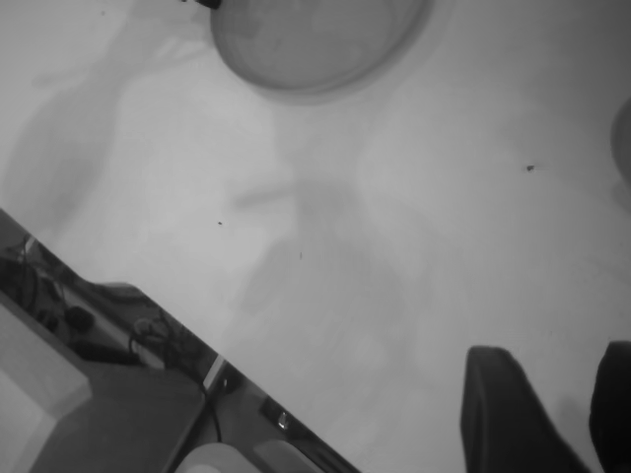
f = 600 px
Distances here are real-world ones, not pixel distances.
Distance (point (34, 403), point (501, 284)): 84.1 cm
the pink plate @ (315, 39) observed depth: 51.8 cm
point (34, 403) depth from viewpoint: 97.8 cm
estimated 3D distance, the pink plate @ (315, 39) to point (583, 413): 35.5 cm
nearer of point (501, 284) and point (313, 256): point (501, 284)
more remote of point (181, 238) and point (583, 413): point (181, 238)
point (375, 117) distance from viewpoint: 48.3 cm
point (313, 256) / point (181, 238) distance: 12.9 cm
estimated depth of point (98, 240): 56.7 cm
